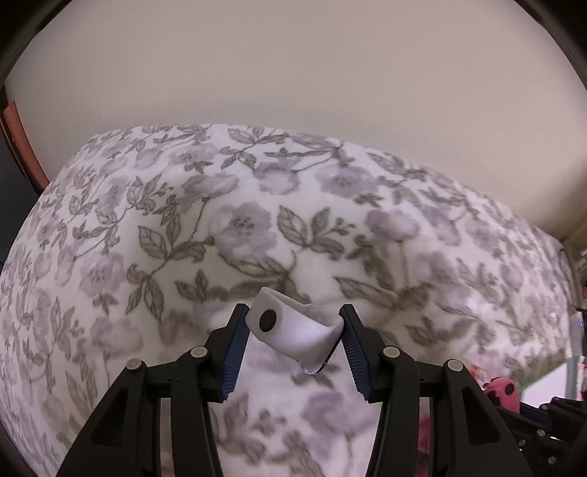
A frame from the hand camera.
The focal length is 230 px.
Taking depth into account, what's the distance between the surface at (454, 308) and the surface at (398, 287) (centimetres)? Somewhere around 6.8 cm.
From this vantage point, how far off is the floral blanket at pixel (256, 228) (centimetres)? Approximately 21.6 cm.
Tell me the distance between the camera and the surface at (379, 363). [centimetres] Close to 7.4 cm.
